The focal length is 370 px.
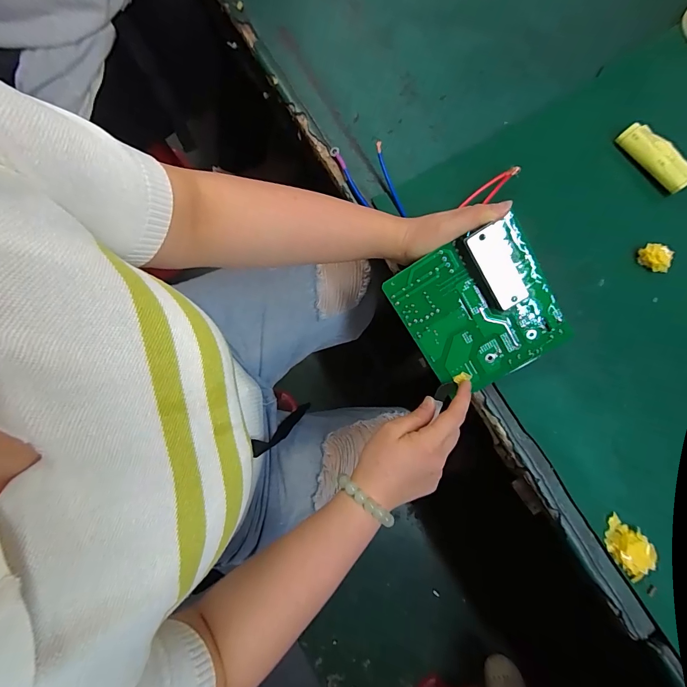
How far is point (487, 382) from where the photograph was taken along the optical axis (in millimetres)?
400

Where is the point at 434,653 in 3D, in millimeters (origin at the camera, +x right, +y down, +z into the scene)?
(230, 785, 939)

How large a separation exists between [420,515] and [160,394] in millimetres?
979

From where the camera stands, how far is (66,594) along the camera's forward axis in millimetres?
171

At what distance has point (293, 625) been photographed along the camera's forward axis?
32.9cm

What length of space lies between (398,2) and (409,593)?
1.25 m

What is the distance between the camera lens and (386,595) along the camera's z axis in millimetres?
1006

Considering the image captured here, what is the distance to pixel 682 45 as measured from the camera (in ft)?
1.62

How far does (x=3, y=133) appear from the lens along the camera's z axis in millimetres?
185

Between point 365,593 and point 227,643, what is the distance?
845 mm

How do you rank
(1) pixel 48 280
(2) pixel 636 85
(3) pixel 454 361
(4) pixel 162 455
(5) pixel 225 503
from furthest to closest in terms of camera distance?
1. (2) pixel 636 85
2. (3) pixel 454 361
3. (5) pixel 225 503
4. (4) pixel 162 455
5. (1) pixel 48 280

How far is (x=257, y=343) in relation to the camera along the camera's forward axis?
1.671 ft

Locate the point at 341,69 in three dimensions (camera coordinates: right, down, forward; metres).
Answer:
(-0.002, -0.359, 0.486)

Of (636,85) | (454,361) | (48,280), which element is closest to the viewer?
(48,280)

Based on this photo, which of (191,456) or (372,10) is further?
(372,10)

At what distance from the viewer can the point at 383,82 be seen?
19.11 inches

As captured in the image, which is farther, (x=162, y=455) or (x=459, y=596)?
(x=459, y=596)

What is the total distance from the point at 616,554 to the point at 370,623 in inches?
33.32

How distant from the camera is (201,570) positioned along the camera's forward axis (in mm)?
238

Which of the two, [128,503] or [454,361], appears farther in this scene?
[454,361]

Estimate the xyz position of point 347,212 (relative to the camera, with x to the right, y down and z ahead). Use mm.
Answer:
(4, -130, 366)

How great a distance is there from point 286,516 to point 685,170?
649 millimetres

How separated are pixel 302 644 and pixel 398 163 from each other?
116.5 centimetres
